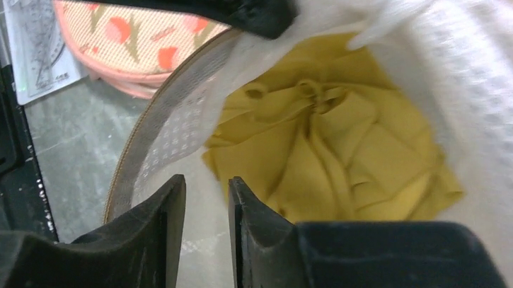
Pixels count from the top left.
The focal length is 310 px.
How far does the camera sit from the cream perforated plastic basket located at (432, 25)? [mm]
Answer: 82 millimetres
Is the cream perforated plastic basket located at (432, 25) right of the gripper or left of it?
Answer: right
